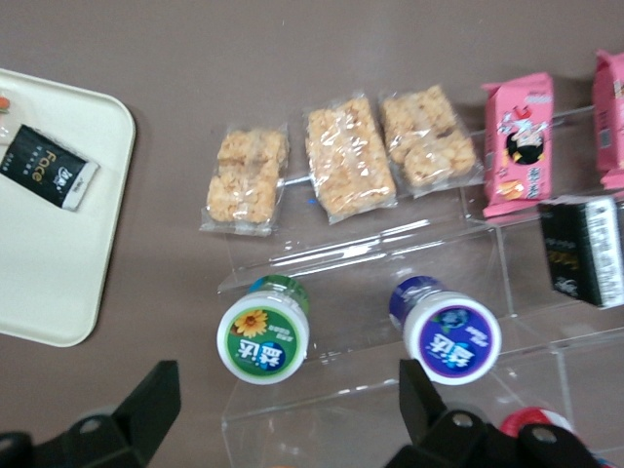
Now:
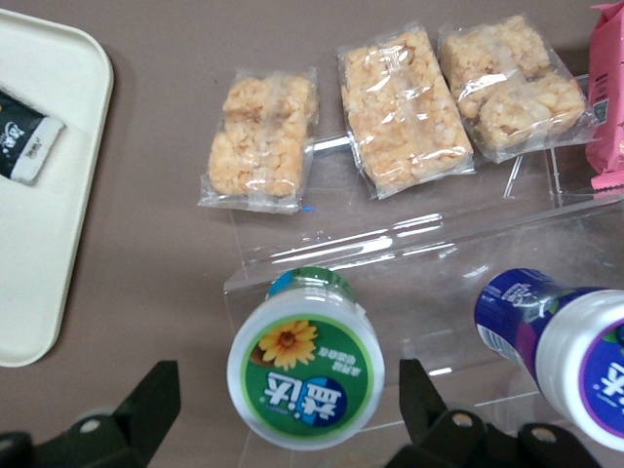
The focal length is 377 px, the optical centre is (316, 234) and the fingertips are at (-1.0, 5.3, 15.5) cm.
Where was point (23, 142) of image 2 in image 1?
[71, 182]
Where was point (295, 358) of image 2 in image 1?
[255, 331]
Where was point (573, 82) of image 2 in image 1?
[469, 140]
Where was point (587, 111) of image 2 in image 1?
[477, 162]
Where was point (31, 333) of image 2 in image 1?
[75, 322]
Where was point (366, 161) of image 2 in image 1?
[321, 196]
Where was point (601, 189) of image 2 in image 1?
[489, 217]
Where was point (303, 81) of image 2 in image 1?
[276, 135]
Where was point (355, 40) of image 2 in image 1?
[316, 102]
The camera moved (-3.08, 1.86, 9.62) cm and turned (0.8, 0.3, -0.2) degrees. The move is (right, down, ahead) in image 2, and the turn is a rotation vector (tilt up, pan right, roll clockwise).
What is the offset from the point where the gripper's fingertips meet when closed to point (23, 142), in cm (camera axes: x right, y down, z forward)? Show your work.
In image 1: (71, 182)
Lens distortion: small
With the camera's turn undone = (71, 182) rotated by (-0.8, -0.3, 0.2) degrees = (69, 186)
Disparity in x = 69 - 23 = 46 px
Pixels from centre = 69 - 316 = -247 px
Depth = (focal length × move right - pixels from centre × move ahead) / disparity = (377 × (-3.08) - (-247) × 9.62) / 46 = (-1161.16 - (-2376.14)) / 46 = 1214.98 / 46 = 26.4 cm
Right of the camera ≈ -20.7 cm
Down from the camera ≈ -6.5 cm
From the fingertips = (right, down, depth) - fingertips = (-20.7, -6.5, 26.4) - (-1.0, 5.3, 15.5) = (-19.7, -11.8, 10.9) cm
Between the fingers? no
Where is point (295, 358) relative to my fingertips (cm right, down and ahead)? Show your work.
In image 1: (255, 331)
Lens distortion: small
With the camera's turn undone = (255, 331) rotated by (-0.8, -0.3, 0.2) degrees = (252, 337)
Disparity in x = 252 - 295 = -43 px
Pixels from centre = 252 - 316 = -64 px
Depth = (focal length × move right - pixels from centre × move ahead) / disparity = (377 × (-3.08) - (-64) × 9.62) / (-43) = (-1161.16 - (-615.68)) / (-43) = -545.48 / (-43) = 12.7 cm
Right of the camera = (x - centre x) × depth / focal length = (295 - 316) × 12.7 / 377 = -0.7 cm
Down from the camera = (y - centre y) × depth / focal length = (358 - 234) × 12.7 / 377 = 4.2 cm
From the fingertips = (right, down, depth) - fingertips = (-0.7, 4.2, 12.7) - (-1.0, 5.3, 15.5) = (0.3, -1.1, -2.8) cm
Between the fingers? maybe
